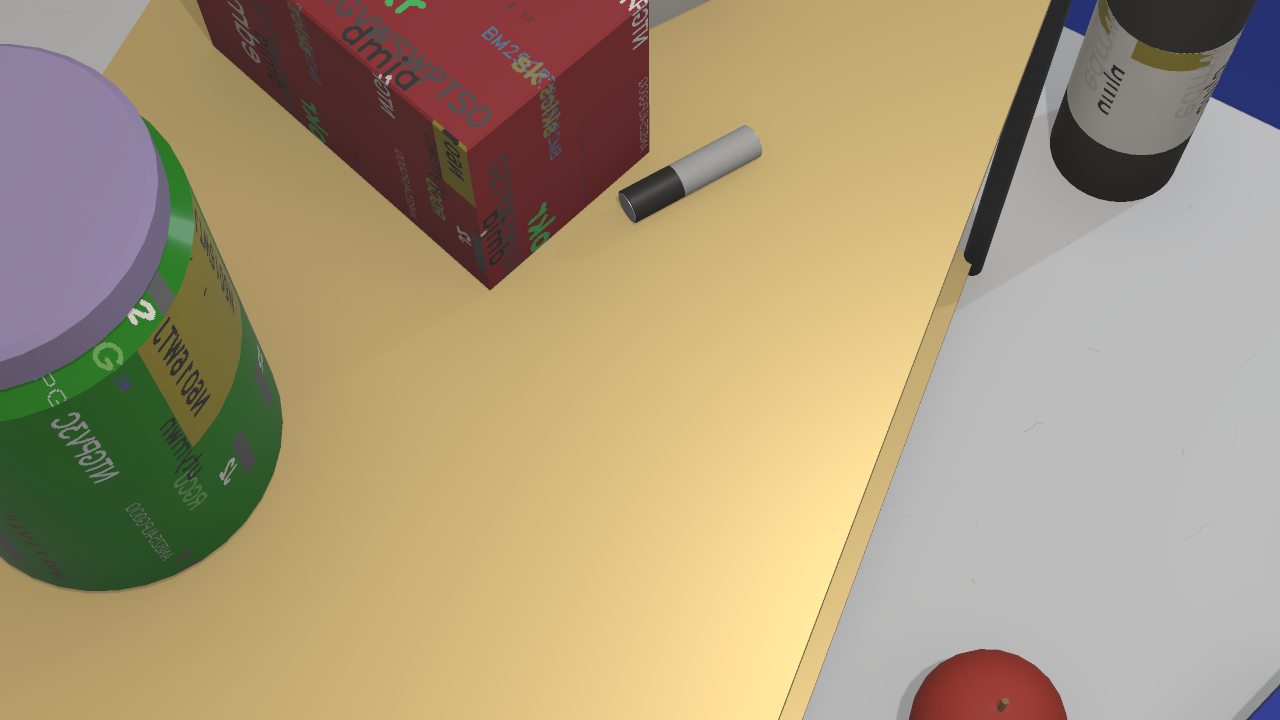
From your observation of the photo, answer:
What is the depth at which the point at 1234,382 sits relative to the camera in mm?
787

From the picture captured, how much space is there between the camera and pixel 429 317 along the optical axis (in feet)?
1.670

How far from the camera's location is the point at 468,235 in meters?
0.492

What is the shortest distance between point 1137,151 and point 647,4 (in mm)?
389

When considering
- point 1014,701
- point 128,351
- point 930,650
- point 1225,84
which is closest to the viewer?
point 128,351

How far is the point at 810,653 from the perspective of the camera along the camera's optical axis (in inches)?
28.46

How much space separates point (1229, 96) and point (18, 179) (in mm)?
1537

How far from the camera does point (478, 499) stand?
48.4 cm

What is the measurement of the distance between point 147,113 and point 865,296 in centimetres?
22.3

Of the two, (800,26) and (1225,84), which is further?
(1225,84)

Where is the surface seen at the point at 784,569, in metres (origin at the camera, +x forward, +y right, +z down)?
(0.474, 0.038, 0.056)

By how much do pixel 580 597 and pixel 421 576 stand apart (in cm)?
4.3

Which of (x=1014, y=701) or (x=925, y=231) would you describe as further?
(x=1014, y=701)

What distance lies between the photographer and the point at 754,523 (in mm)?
480

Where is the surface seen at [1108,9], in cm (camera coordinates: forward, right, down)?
(73.7, 19.4, -14.5)

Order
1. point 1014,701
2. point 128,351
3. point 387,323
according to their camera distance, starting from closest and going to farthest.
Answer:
point 128,351, point 387,323, point 1014,701

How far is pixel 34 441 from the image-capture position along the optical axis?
0.384 metres

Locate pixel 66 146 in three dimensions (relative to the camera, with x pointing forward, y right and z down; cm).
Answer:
(38.0, -12.2, -4.5)

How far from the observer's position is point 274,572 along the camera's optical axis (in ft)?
1.558

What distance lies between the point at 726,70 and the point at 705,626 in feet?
0.582

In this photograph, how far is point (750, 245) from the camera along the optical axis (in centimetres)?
51.9

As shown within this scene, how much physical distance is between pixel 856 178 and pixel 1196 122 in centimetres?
32.1
